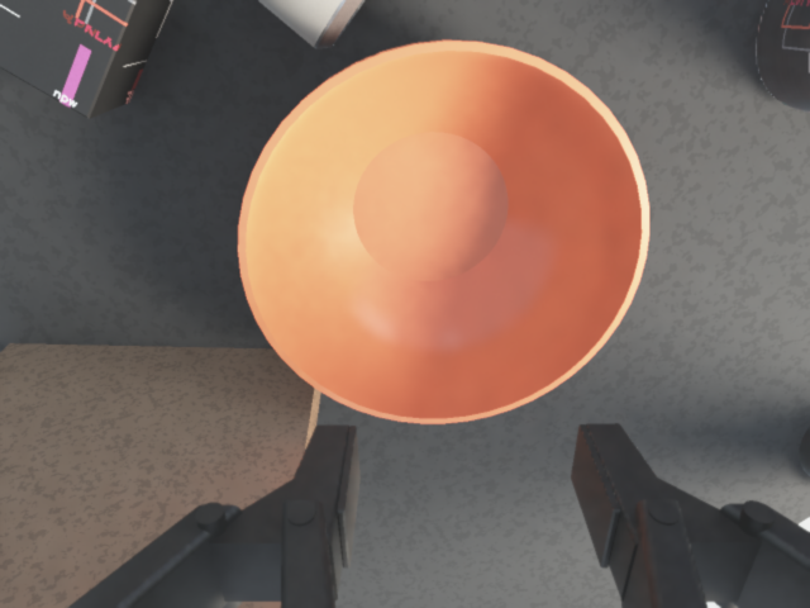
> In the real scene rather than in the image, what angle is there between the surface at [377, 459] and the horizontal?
0 deg
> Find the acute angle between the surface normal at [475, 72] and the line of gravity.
57 deg
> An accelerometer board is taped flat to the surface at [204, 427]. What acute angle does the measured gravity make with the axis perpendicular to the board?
90 deg
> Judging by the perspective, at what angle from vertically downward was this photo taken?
29 deg
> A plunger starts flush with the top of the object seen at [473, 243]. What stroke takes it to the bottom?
0.065m
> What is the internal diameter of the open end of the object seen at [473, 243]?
0.156m
